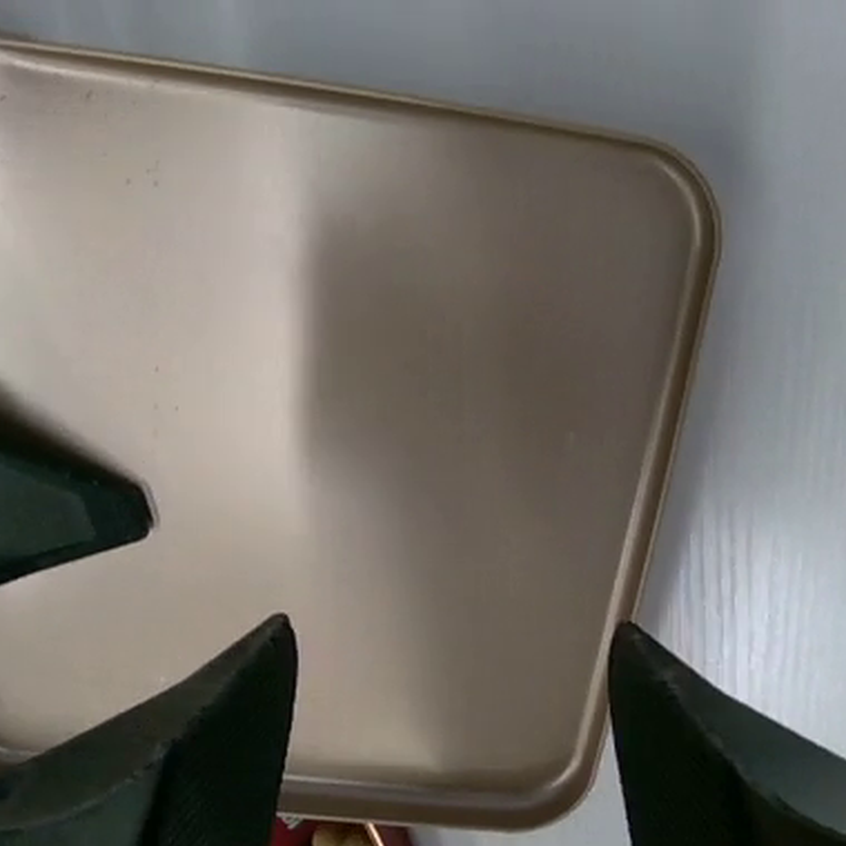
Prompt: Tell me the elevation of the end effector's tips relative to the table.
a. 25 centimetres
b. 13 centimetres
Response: b

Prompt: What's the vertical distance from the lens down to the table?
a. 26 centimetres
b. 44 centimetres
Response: a

